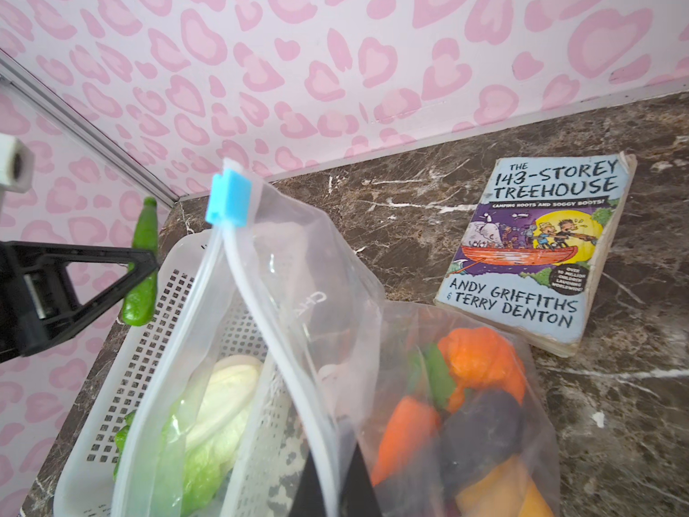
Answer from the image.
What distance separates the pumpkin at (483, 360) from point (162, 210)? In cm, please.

82.6 cm

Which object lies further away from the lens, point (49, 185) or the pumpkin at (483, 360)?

Point (49, 185)

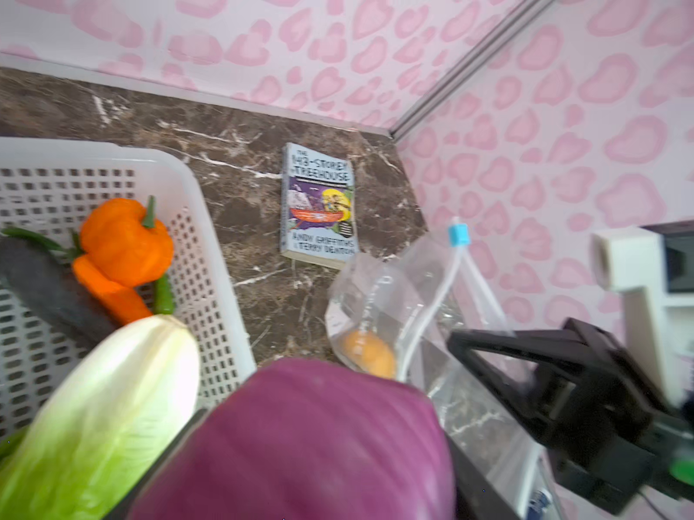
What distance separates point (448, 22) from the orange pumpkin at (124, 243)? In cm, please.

63.9 cm

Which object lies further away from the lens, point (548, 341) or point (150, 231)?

Point (150, 231)

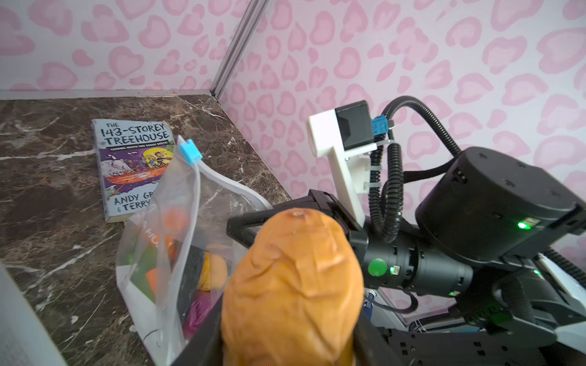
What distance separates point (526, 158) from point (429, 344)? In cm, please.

42.8 cm

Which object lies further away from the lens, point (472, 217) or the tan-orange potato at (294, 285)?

Point (472, 217)

